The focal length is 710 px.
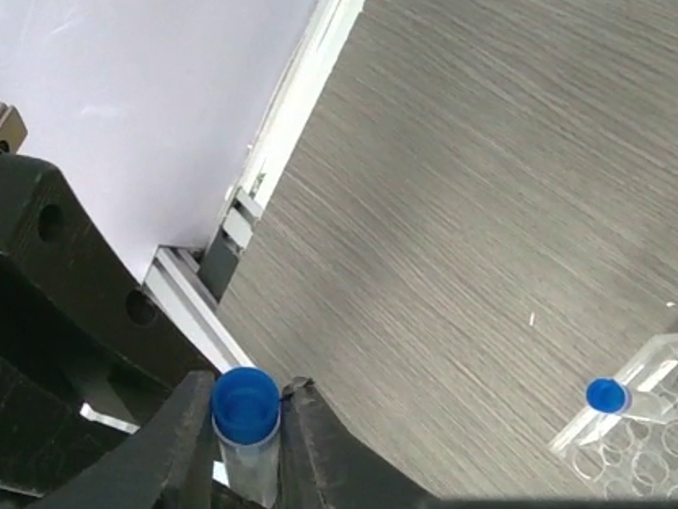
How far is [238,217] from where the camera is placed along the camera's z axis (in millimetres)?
593

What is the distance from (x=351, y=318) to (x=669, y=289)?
0.199 m

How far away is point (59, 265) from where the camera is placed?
135 millimetres

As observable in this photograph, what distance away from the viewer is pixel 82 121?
50.9 centimetres

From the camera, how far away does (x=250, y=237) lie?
0.579 metres

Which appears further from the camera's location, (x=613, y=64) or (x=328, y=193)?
(x=328, y=193)

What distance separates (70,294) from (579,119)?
315 mm

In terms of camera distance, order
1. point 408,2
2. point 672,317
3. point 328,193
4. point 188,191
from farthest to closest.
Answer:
point 188,191 > point 328,193 > point 408,2 > point 672,317

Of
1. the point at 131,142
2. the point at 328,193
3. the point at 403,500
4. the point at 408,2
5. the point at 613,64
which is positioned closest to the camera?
the point at 403,500

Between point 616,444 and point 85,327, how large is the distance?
30.2cm

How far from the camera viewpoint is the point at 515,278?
405 mm

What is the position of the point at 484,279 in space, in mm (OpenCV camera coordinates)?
(82, 15, 418)

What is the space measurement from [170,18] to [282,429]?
44.2 cm

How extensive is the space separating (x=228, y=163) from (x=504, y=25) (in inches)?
10.87

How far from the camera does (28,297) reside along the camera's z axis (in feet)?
0.438

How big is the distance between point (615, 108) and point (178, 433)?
0.332 meters

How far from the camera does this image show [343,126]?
0.495 meters

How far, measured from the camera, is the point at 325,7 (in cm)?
53.2

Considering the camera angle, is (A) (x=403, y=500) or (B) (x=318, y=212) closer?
(A) (x=403, y=500)

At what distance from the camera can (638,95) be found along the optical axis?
368mm

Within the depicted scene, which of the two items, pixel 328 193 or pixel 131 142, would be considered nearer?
pixel 328 193

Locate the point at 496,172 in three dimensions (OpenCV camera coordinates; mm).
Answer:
(88, -46, 416)

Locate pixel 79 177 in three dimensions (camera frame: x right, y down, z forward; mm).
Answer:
(-204, -61, 538)
